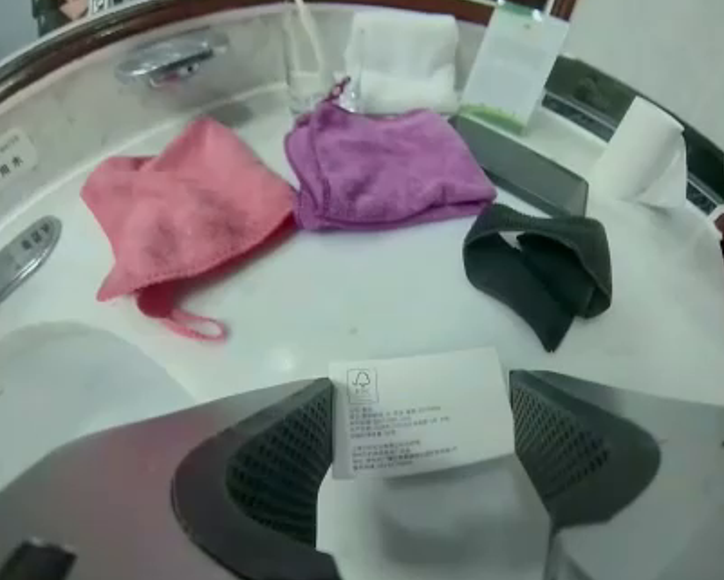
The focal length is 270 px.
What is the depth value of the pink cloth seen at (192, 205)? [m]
0.161
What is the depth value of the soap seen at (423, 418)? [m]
0.090
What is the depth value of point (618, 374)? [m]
0.126
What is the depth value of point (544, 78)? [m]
0.202
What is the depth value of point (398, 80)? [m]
0.248
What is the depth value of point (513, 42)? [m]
0.198
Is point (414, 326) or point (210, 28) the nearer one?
point (414, 326)
